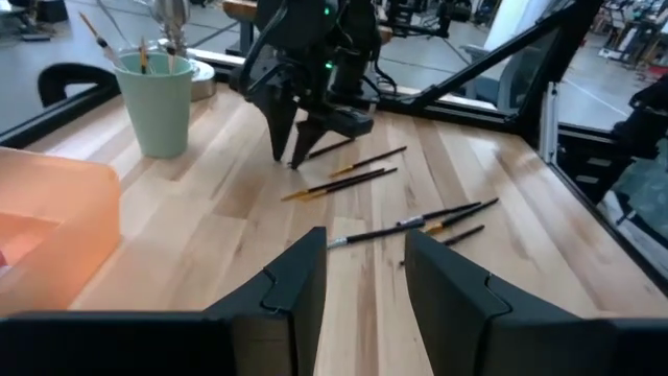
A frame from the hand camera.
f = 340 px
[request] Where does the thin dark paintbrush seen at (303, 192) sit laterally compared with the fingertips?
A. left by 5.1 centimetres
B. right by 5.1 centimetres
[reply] A. left by 5.1 centimetres
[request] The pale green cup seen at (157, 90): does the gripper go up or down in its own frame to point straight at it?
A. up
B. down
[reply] A. up
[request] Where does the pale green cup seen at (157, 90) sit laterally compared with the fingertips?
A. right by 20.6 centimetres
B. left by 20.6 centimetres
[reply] B. left by 20.6 centimetres
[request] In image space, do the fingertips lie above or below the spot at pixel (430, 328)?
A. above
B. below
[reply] A. above
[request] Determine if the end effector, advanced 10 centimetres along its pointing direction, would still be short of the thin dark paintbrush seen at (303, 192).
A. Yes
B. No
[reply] A. Yes
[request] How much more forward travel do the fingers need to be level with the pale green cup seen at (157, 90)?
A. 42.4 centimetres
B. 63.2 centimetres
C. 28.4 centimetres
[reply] C. 28.4 centimetres
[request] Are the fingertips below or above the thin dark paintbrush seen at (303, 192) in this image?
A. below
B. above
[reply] A. below
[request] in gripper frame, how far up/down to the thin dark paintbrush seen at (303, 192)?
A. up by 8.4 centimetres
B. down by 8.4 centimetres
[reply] B. down by 8.4 centimetres
